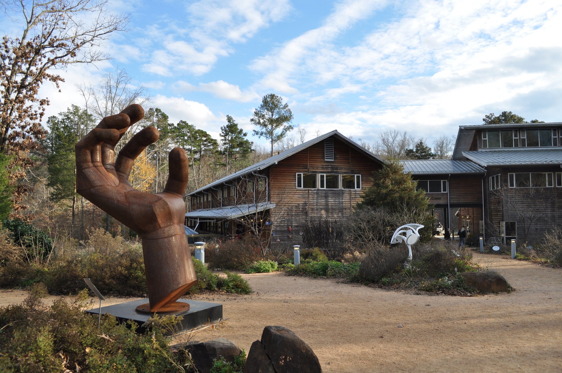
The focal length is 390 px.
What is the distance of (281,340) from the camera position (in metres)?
3.83

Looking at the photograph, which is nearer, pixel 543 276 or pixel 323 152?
pixel 543 276

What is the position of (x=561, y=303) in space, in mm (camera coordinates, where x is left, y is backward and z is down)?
(-6080, -8547, 2545)

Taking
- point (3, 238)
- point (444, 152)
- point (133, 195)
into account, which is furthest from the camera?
point (444, 152)

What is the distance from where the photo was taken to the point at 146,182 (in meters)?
36.9

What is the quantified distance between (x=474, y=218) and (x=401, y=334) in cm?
2718

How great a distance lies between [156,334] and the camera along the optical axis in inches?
172

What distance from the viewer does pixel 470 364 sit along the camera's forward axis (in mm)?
4965

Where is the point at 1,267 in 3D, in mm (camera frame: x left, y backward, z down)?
(7776, -10984, 2258)

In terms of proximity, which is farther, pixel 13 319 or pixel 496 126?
pixel 496 126

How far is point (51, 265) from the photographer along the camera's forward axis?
38.0ft

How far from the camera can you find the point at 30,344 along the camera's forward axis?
3.43 m

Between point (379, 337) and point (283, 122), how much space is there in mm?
41385

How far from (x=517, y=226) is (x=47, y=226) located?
31.3 meters

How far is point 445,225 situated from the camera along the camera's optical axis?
2859 cm

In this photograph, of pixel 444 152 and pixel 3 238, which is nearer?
pixel 3 238

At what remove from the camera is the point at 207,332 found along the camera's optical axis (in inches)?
249

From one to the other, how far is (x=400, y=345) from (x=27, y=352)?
4.68 m

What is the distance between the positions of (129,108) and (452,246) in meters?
10.3

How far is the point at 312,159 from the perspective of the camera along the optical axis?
81.7 ft

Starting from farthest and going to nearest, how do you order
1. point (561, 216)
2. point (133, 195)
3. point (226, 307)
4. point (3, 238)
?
point (561, 216) → point (3, 238) → point (226, 307) → point (133, 195)

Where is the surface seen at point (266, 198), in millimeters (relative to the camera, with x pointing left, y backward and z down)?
(856, -23688, 701)

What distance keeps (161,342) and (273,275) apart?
973 centimetres
